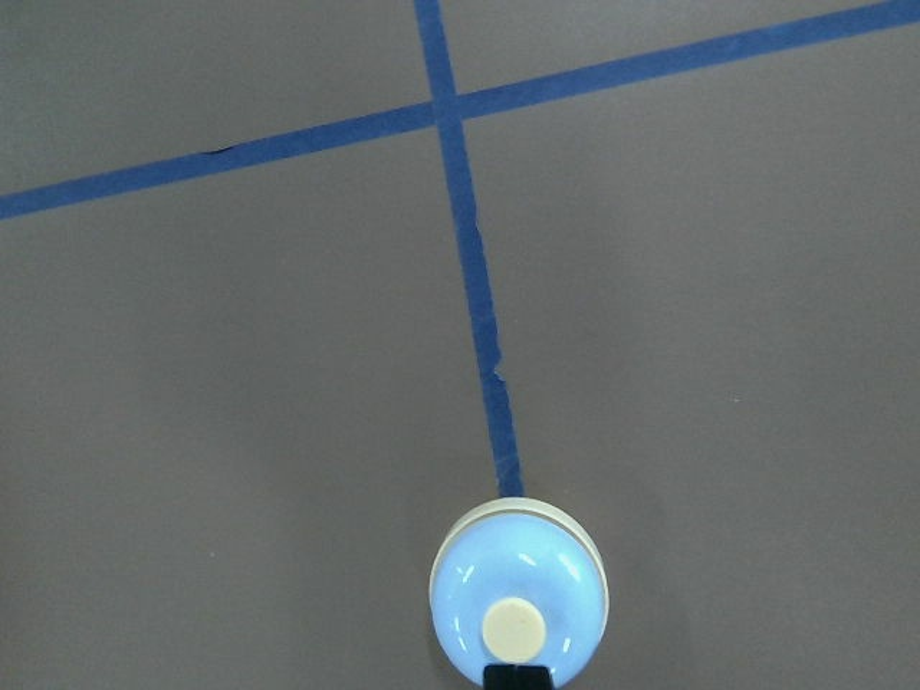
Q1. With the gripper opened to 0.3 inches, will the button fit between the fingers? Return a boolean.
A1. False

